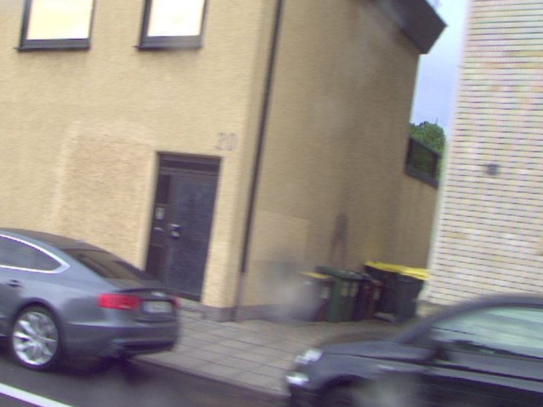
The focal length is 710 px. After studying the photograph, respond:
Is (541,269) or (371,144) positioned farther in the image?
(371,144)

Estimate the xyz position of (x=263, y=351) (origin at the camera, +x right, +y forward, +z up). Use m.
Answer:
(-0.13, 10.16, -2.04)

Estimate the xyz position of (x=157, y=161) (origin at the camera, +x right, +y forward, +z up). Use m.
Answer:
(-2.08, 12.86, 0.73)

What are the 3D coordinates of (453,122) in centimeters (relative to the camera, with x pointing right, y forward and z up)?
(257, 1091, 112)

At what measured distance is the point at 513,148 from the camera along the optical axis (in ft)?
33.7

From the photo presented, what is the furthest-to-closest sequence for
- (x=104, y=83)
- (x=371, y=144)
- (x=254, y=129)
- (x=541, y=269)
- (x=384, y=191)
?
(x=384, y=191)
(x=371, y=144)
(x=104, y=83)
(x=254, y=129)
(x=541, y=269)

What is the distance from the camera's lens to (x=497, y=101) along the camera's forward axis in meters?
10.5

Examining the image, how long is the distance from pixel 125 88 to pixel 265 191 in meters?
3.20

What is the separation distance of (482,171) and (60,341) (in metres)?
6.31

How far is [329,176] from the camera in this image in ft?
50.8

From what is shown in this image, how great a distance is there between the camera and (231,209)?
39.4 feet

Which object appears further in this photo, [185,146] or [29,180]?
[29,180]

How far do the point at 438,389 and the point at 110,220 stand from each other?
28.7 feet

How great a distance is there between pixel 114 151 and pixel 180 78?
73.0 inches

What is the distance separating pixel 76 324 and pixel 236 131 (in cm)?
576

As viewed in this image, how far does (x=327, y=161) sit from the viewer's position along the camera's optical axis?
1533 cm

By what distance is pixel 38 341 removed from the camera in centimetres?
711

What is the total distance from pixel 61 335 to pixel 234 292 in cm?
540

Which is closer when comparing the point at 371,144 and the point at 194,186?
the point at 194,186

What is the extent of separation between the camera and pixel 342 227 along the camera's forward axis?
647 inches

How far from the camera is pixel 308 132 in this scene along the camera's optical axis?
14.3m

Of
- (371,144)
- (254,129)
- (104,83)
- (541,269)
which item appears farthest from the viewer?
(371,144)

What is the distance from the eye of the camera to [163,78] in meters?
12.8
